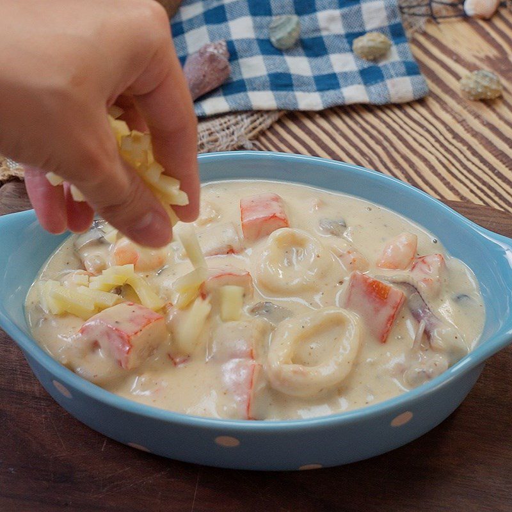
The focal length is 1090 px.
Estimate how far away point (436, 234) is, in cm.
48.8
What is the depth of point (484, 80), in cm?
67.4
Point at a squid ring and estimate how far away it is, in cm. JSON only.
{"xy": [322, 371], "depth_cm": 41.5}
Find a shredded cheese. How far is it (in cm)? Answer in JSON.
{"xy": [192, 247], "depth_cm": 43.3}
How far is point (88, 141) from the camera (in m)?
0.330
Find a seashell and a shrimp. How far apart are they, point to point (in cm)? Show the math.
Seashell: pixel (207, 68), depth ≈ 65.8 cm
Shrimp: pixel (137, 256), depth ≈ 46.5 cm
Difference across the image ≈ 11.6 cm
Depth difference = 65.8 − 46.5 = 19.3 cm
Straight-line distance = √(difference across the image² + depth difference²) = √(11.6² + 19.3²) = 22.5 cm
